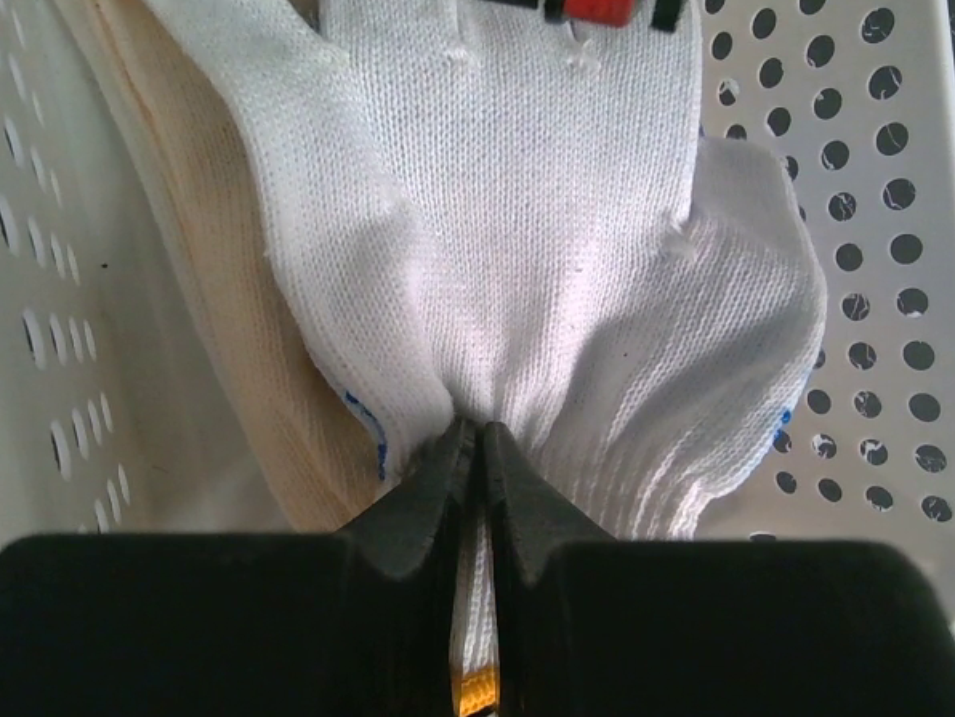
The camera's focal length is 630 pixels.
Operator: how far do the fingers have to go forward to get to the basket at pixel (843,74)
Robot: 9.3cm
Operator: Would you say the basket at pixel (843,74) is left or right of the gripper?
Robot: Right
